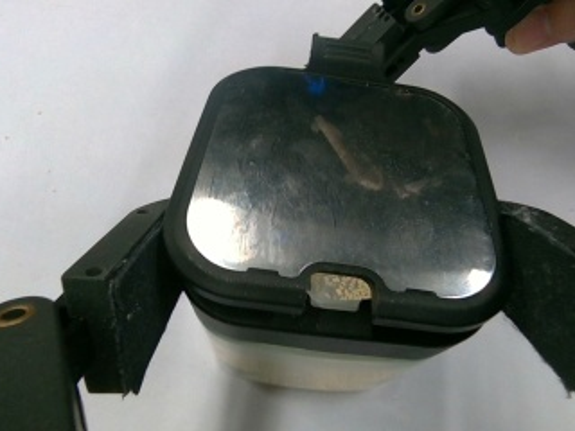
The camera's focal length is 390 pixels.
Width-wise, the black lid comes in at 69 mm.
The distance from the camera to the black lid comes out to 83 mm.
